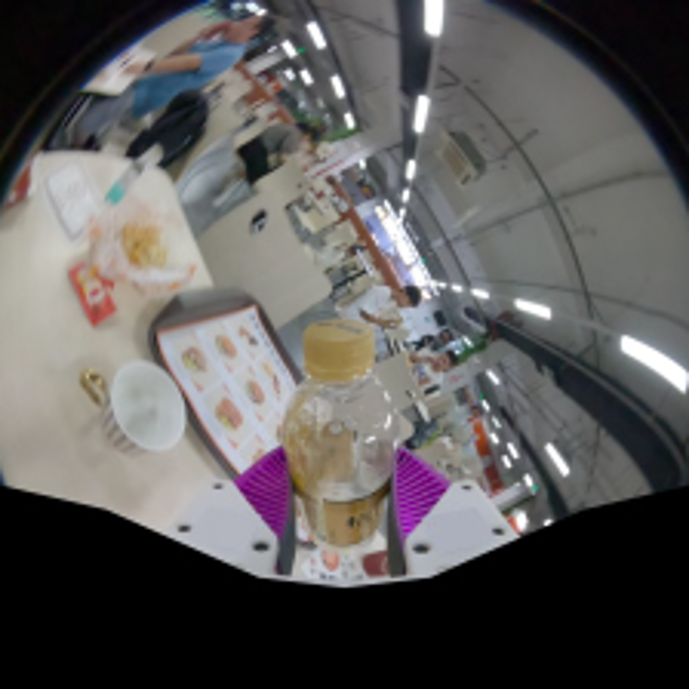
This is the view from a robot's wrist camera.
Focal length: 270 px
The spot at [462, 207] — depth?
~4.84 m
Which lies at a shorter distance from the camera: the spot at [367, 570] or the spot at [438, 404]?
The spot at [367, 570]
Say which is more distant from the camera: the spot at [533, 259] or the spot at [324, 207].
The spot at [533, 259]
